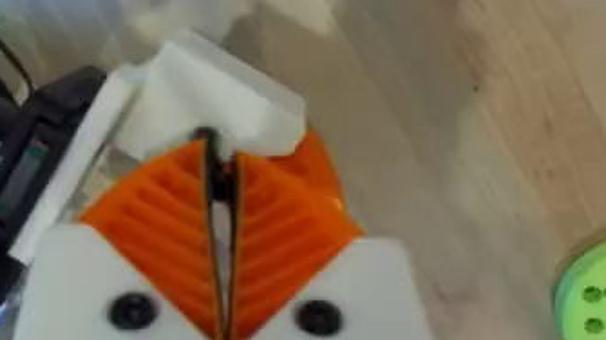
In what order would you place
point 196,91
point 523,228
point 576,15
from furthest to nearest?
point 523,228 > point 576,15 > point 196,91

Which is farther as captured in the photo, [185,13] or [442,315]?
[442,315]

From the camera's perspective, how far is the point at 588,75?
36.7 cm

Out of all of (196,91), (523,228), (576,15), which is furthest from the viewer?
(523,228)

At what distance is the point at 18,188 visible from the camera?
19.5 cm

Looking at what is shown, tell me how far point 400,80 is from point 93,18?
0.590 ft

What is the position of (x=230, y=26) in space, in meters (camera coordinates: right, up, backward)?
(-0.041, 0.082, -0.370)

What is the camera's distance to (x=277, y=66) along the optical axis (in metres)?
0.375

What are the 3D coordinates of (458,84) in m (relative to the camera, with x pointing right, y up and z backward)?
(0.083, 0.047, -0.373)

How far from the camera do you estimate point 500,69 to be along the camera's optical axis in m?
0.369

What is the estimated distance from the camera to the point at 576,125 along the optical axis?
14.81 inches

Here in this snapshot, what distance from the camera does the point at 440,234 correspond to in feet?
1.314

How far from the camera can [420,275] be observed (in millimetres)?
410

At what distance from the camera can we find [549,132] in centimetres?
37.8

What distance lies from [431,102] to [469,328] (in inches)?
5.58

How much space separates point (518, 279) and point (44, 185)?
0.298 m

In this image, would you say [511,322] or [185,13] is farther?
[511,322]

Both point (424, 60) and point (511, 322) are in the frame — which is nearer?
point (424, 60)

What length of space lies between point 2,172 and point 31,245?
0.025 metres

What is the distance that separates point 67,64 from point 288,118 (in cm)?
23.0

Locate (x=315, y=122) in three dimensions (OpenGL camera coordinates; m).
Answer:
(0.007, 0.028, -0.385)

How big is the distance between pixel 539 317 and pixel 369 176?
0.427 feet

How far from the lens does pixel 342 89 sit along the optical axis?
377mm
